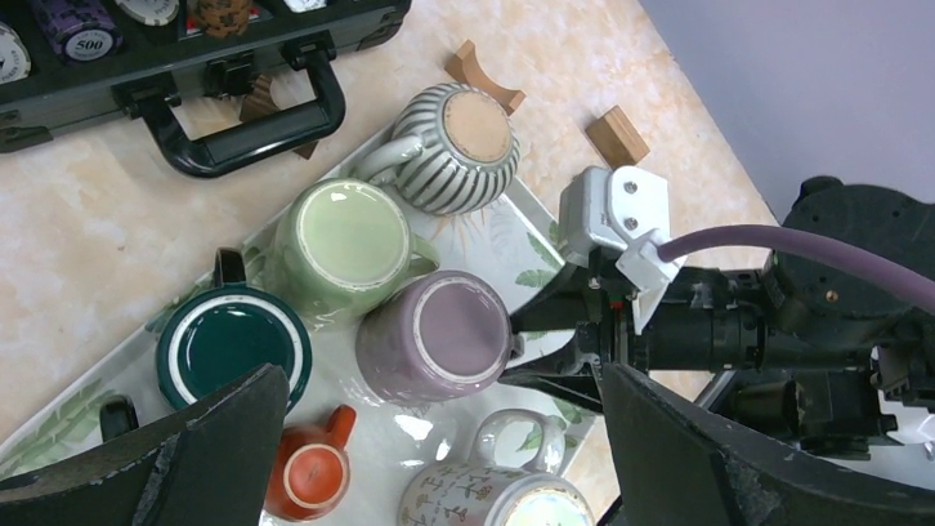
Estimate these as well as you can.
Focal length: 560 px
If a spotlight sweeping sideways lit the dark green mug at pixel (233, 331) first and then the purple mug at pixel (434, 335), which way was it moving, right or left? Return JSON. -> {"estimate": "right"}
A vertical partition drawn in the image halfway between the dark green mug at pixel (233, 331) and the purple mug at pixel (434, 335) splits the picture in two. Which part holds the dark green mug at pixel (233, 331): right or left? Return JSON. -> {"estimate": "left"}
